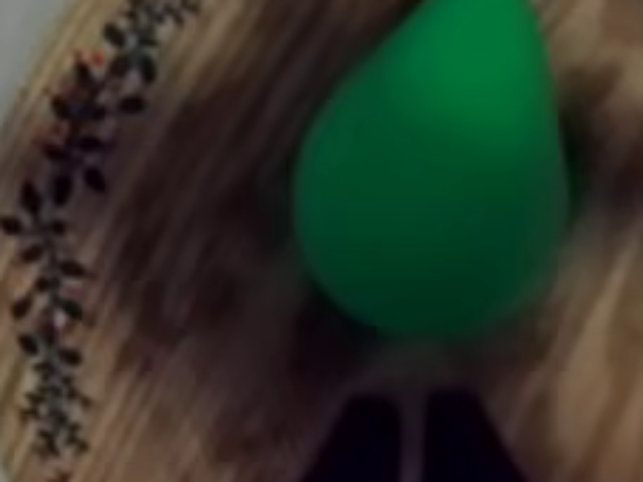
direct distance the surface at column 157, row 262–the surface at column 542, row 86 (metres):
0.115
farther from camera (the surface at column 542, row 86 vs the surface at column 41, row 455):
surface at column 41, row 455
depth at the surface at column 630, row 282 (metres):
0.273
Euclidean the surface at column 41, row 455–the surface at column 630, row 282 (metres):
0.170
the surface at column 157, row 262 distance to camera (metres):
0.292
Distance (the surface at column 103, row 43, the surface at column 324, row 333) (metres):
0.095
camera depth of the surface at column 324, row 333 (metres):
0.290
